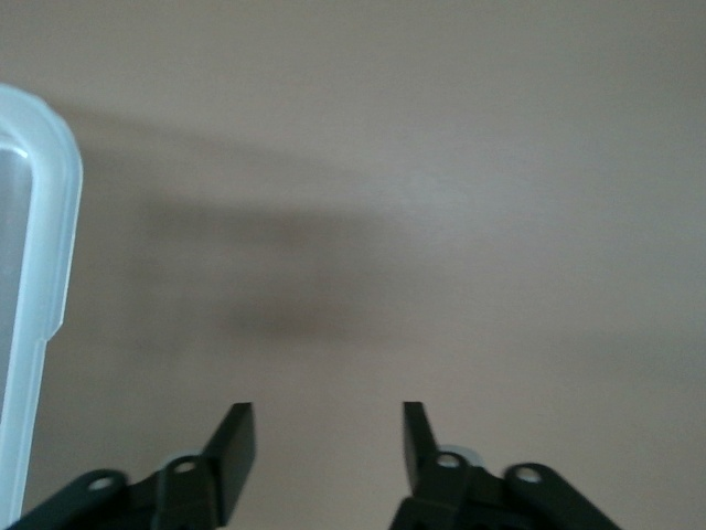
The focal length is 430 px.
Q: sideways + vertical offset from gripper axis to the lid
A: Left 0.122 m / up 0.102 m
Q: Suppose you drive the end effector forward by 0.017 m. Would you still come up short of the lid? Write 1 for yes and 0 for no.
A: 1
